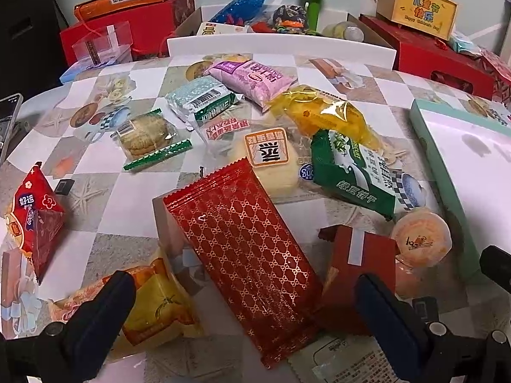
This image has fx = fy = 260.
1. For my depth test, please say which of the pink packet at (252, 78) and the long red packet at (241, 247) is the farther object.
pink packet
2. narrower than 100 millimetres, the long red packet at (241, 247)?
Yes
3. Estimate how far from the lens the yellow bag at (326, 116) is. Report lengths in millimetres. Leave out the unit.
218
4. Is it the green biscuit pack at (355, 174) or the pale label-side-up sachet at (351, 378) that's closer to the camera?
pale label-side-up sachet
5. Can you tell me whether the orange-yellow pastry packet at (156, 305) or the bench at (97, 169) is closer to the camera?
orange-yellow pastry packet
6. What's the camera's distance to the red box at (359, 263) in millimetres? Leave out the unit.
136
